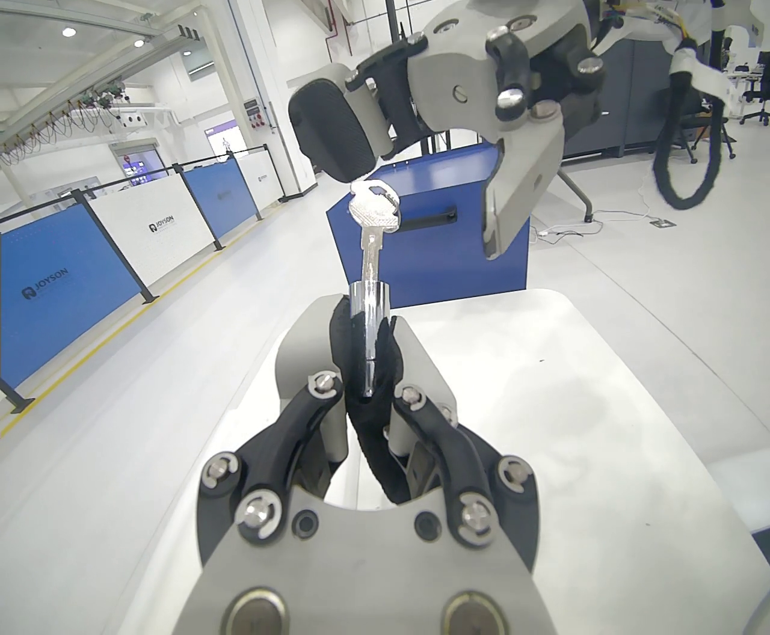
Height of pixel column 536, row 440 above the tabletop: 0.0cm
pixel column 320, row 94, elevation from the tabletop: 36.0cm
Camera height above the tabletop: 33.3cm
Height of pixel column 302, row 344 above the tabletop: 27.7cm
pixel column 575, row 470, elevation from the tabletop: 0.0cm
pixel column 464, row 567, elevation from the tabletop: 26.1cm
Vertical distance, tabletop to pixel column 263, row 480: 27.4cm
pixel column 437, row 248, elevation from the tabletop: 10.6cm
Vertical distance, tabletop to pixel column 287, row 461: 27.2cm
